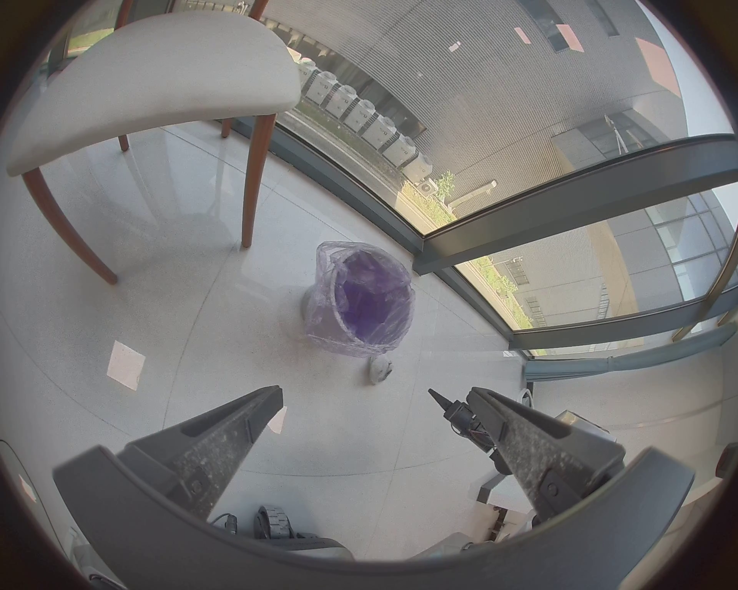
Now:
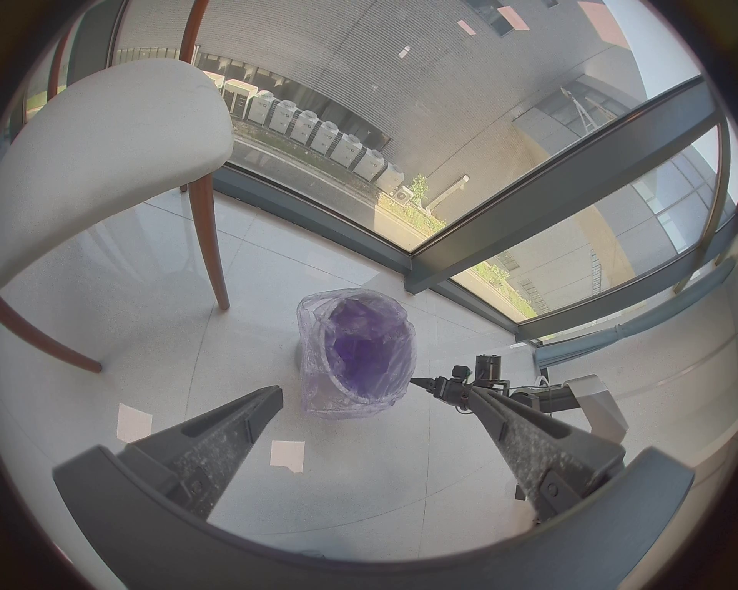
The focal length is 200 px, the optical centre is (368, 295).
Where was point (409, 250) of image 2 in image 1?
[424, 233]
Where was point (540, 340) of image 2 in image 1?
[532, 353]
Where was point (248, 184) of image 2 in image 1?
[286, 141]
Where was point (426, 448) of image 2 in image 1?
[403, 421]
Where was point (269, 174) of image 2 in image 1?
[306, 136]
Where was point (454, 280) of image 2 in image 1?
[461, 273]
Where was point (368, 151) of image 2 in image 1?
[401, 137]
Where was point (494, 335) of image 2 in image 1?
[490, 338]
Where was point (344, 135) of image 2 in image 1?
[380, 116]
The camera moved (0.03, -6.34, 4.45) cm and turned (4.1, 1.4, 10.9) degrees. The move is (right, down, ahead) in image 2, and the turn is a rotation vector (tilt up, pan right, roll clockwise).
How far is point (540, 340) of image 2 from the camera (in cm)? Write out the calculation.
In image 1: (532, 353)
Lens distortion: too large to triangulate
Depth ≈ 186.1 cm
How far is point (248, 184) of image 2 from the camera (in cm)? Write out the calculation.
In image 1: (286, 141)
Lens distortion: too large to triangulate
Depth ≈ 52.2 cm
